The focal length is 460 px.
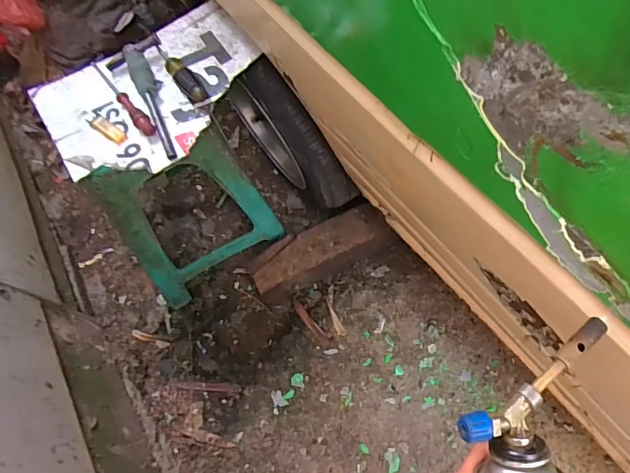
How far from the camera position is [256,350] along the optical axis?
1099 mm

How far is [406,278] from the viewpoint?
1.113 m

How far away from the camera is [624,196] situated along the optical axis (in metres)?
0.283

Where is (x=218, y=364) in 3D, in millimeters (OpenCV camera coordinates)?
(-219, 299, 1104)

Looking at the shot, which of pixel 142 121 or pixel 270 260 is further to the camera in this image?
pixel 270 260

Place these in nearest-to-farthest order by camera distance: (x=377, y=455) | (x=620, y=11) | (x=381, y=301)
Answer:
(x=620, y=11) → (x=377, y=455) → (x=381, y=301)

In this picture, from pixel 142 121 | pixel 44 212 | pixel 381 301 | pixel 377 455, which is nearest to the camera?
pixel 142 121

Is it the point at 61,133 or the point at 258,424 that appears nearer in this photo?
the point at 61,133

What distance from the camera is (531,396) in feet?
1.060

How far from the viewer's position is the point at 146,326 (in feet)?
3.762

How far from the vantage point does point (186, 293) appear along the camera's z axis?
1143mm

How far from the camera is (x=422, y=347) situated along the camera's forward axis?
3.366 ft

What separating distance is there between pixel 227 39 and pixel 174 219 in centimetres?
56.1

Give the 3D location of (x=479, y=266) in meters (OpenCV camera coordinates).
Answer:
(0.206, 0.038, 0.559)

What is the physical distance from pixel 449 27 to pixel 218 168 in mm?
629

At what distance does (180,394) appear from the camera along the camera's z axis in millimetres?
1079

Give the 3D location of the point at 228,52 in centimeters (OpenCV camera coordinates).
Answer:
(-14.9, -32.5, 84.2)

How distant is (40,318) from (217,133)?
488mm

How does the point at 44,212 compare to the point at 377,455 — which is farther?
the point at 44,212

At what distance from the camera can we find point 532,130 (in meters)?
0.322

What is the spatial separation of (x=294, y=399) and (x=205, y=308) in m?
0.317

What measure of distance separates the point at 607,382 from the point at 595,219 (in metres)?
0.240

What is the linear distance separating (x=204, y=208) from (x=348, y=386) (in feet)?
1.994
